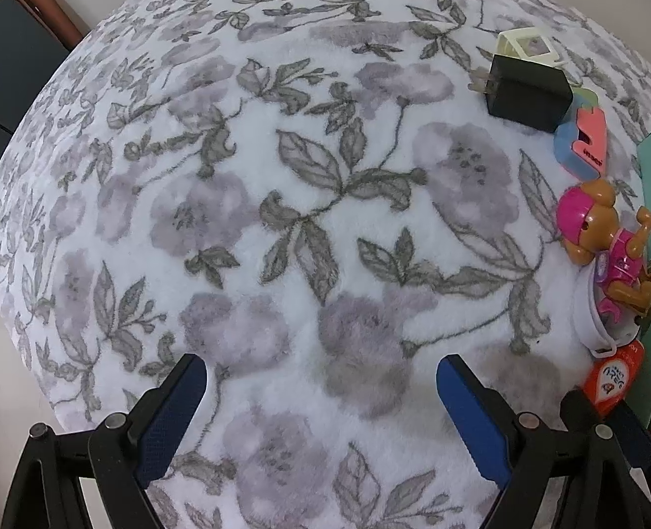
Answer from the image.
<question>What's nearer the camera in this picture, the spot at (382, 441) or the spot at (165, 142)? Return JSON.</question>
<answer>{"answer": "spot at (382, 441)"}</answer>
<question>how about the spot at (553, 415), is it farther than 30 cm from the camera
Return JSON.</question>
<answer>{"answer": false}</answer>
<question>Tell me by how much the spot at (373, 21) is farther from the camera than the spot at (540, 151). Use cm. Return JSON.</question>
<answer>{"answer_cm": 4.5}</answer>
<question>What's the distance to the spot at (271, 348) from the camera position (cm)? Return JSON.</question>
<answer>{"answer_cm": 15.1}</answer>
